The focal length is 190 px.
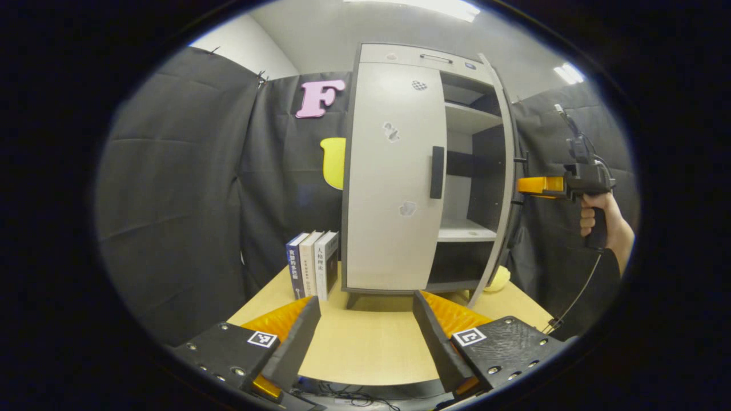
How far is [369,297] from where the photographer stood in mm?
688

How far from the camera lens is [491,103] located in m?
0.43

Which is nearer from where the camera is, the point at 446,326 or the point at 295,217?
the point at 446,326

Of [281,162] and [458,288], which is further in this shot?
[281,162]

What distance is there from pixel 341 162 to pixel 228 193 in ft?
2.23

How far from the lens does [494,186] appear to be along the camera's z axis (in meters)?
0.52

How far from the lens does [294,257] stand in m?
0.59

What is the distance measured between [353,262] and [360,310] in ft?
0.85

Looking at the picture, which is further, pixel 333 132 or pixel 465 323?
pixel 333 132

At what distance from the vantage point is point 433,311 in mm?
105

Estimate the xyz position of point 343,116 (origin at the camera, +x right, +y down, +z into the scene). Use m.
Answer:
(-0.119, -0.614, 0.931)

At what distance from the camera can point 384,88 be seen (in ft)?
1.41

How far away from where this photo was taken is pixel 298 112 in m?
0.92

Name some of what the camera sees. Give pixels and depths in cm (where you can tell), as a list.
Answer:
- shoe cabinet (422,171): 47.5 cm
- shelves (465,228): 59.4 cm
- wooden table (365,349)

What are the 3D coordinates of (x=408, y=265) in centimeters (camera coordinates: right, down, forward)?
(14.1, 20.4, 54.1)

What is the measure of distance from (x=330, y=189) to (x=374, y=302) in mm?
684

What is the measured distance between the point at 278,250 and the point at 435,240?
92.7cm

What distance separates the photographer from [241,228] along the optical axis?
0.95 metres
